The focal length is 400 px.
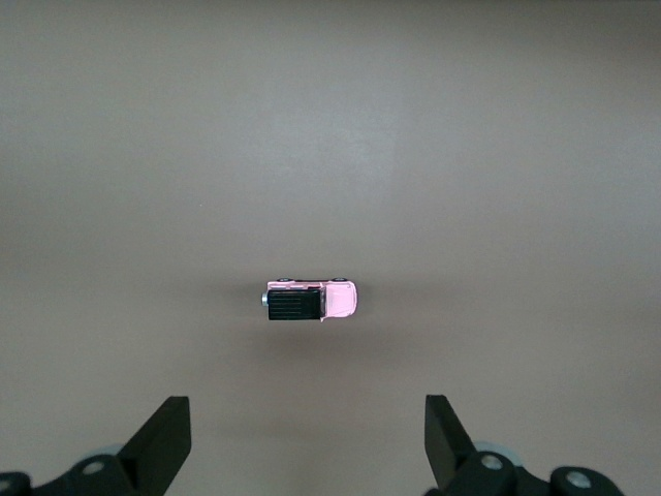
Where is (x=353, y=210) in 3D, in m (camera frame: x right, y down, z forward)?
(0.029, -0.061, 0.581)

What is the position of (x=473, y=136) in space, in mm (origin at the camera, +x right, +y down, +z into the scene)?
(200, -165, 570)

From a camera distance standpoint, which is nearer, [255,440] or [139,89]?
[139,89]

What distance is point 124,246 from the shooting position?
58.4 centimetres

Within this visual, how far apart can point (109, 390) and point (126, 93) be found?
17.37 inches

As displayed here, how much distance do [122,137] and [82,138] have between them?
0.058 metres

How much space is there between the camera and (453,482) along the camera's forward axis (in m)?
0.097

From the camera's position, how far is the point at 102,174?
572mm

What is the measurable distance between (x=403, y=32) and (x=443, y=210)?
25.4cm

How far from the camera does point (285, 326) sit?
0.601 meters

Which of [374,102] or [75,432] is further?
[75,432]

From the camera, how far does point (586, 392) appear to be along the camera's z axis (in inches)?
24.27

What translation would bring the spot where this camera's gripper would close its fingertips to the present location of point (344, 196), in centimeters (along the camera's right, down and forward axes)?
(2.6, -14.3, 41.5)

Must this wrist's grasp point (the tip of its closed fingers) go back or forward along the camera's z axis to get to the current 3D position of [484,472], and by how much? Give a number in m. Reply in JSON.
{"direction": "back", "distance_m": 0.063}

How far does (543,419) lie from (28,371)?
79.8cm

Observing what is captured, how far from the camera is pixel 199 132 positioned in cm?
56.6

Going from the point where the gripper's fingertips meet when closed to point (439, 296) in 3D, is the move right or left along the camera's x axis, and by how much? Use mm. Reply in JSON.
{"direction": "right", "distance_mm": 168}

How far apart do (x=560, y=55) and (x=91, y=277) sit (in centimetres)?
74.8

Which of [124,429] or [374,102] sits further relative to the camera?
[124,429]

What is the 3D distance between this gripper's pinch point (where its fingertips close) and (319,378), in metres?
0.465

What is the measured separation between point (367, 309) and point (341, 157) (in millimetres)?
226

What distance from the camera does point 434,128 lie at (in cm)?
56.8

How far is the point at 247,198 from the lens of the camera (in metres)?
0.578

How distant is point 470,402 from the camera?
2.023 feet

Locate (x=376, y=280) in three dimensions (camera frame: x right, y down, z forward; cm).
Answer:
(6.3, 4.1, 59.4)
